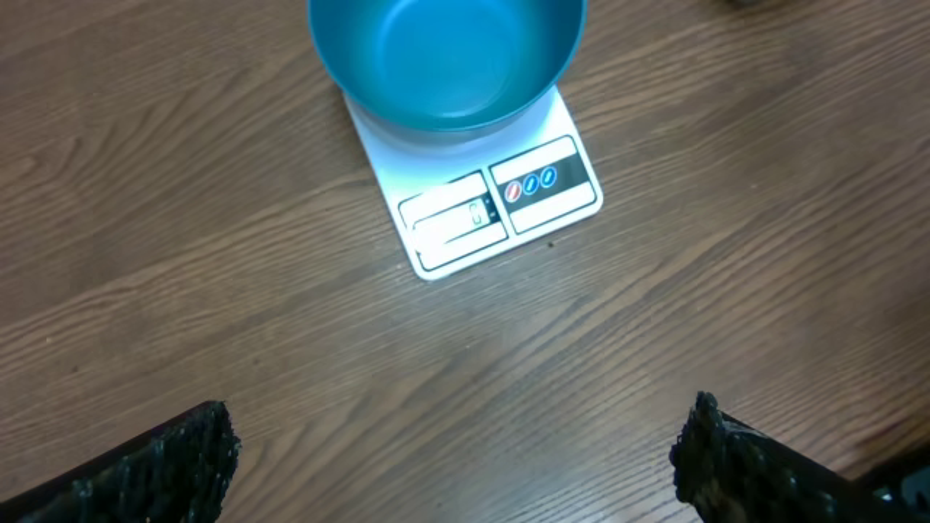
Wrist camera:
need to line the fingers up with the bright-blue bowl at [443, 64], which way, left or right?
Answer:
left
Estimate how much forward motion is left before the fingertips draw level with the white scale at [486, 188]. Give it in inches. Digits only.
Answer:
10.6
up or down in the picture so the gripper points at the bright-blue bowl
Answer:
up
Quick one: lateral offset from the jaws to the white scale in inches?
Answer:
0.6 right
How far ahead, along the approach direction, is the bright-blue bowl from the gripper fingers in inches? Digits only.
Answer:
11.8
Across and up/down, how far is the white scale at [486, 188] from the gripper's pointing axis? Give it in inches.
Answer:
0.6 right / 1.3 down
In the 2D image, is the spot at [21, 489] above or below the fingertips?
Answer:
below
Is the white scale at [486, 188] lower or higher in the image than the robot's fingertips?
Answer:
higher
